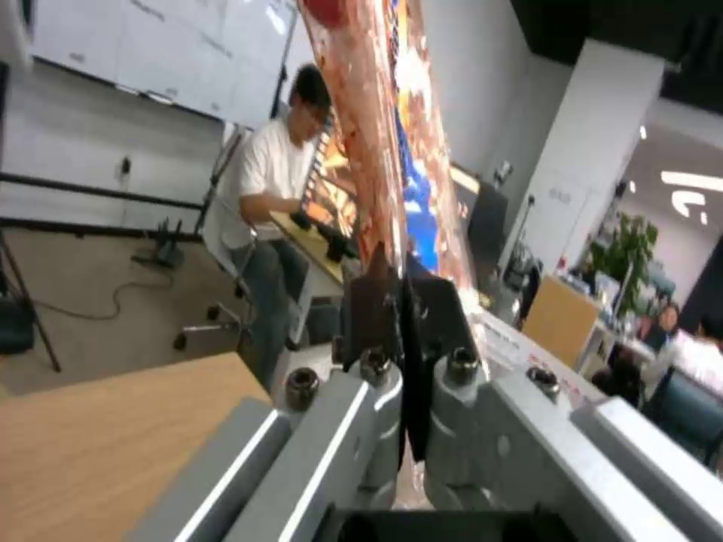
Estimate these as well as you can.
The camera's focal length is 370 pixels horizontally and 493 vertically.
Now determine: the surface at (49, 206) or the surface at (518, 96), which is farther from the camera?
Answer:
Looks like the surface at (518, 96).
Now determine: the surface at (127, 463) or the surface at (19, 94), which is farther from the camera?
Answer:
Looks like the surface at (19, 94).
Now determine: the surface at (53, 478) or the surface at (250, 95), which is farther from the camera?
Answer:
Looks like the surface at (250, 95).
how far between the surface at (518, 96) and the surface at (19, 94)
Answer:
Approximately 18.7 feet.
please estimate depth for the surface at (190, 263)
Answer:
9.2 feet.
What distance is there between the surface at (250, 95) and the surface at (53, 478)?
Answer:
Just about 9.3 feet.
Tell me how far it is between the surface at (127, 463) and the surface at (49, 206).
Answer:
8.0 feet or so.
